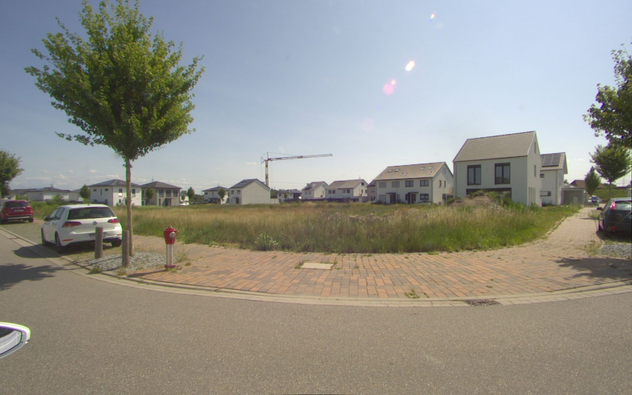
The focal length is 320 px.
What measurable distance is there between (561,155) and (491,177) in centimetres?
3020

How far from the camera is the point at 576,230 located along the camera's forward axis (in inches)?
596

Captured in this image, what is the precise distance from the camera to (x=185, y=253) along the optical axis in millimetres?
8873

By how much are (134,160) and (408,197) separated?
6700cm

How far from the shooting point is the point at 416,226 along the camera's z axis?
1040cm

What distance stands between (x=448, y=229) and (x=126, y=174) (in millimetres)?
9931

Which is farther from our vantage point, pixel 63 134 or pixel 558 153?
pixel 558 153

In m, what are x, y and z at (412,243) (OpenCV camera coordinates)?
(2.73, 1.09, 9.14)

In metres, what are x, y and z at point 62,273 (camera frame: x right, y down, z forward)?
(-5.75, 1.53, 7.32)

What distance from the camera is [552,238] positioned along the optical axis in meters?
12.2

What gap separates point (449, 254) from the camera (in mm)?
8824

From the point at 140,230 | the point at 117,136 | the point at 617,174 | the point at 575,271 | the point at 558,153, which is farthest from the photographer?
the point at 558,153

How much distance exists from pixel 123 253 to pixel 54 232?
9.65 ft

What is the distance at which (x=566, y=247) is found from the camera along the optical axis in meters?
10.1

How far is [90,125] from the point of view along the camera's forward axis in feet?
25.9

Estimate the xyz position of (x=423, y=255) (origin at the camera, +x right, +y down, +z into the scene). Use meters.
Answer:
(2.87, 1.35, 8.68)

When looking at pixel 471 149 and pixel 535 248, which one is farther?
pixel 471 149

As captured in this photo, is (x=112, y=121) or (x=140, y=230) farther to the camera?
(x=140, y=230)

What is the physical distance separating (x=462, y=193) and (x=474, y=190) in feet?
4.73

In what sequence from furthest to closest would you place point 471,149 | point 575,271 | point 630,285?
1. point 471,149
2. point 575,271
3. point 630,285

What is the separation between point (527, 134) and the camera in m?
40.6

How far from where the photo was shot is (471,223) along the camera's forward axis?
12.6m

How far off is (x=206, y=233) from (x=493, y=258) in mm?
9371
